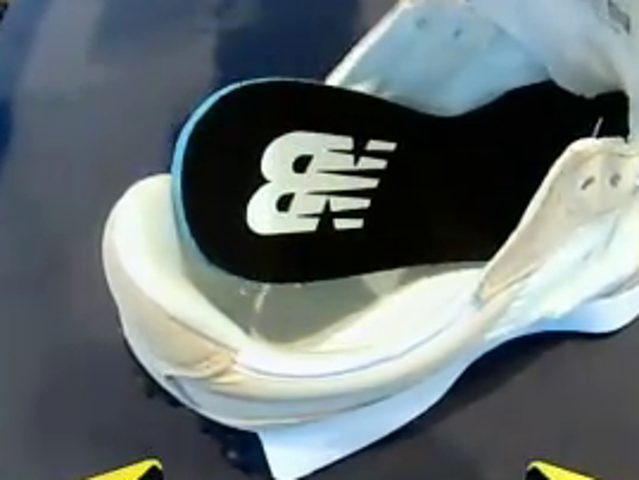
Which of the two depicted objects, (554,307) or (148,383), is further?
(148,383)

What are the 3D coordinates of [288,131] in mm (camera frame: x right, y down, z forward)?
(-9, -30, 135)

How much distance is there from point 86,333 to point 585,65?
245 mm

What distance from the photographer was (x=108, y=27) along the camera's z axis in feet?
1.193

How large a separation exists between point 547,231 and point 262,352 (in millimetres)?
74

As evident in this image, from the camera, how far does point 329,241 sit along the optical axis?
0.492ft

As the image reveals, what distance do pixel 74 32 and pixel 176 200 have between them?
0.359 m

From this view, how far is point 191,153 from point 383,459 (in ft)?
0.451

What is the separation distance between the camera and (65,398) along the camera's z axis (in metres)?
0.216

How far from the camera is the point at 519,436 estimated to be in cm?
17.7

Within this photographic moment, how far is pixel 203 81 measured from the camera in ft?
0.996

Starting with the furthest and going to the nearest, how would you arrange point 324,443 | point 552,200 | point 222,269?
point 324,443 > point 222,269 > point 552,200

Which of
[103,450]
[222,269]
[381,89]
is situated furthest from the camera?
[103,450]

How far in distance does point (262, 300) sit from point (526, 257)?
6.9 centimetres

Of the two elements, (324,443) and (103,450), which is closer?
(324,443)

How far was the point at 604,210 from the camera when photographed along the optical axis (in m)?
0.117

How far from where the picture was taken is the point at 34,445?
0.207 metres

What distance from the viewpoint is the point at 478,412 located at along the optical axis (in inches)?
7.29

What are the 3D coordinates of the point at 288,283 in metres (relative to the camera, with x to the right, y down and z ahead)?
(-0.009, 0.013, 0.146)

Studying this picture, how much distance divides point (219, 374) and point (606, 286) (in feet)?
0.432

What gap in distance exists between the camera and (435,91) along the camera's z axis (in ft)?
0.530

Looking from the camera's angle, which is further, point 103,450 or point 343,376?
point 103,450

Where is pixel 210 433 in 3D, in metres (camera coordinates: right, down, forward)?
(-0.047, 0.081, 0.198)
